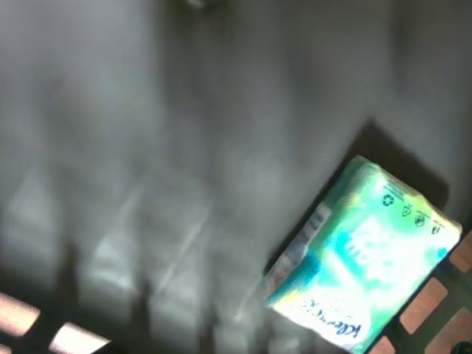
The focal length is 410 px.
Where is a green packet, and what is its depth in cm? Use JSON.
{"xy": [373, 242], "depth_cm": 16.5}
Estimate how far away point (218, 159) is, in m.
0.175
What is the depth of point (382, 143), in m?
0.179
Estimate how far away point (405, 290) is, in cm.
17.3
